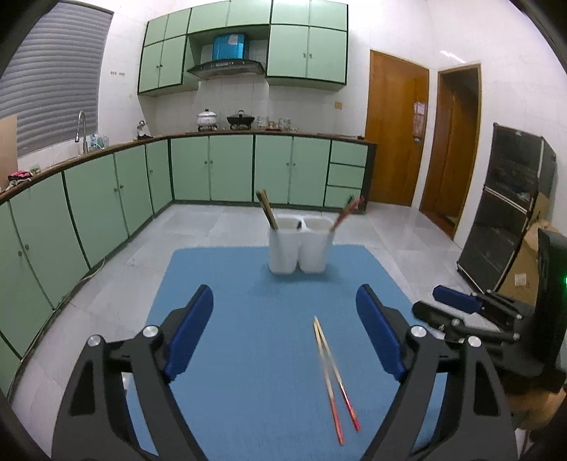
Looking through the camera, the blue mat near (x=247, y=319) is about 15 inches away.
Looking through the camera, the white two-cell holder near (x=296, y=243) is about 19 inches away.
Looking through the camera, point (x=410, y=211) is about 101 inches away.
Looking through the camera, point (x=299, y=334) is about 14 inches away.
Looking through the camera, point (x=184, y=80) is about 69 inches away.
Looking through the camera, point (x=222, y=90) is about 85 inches away.
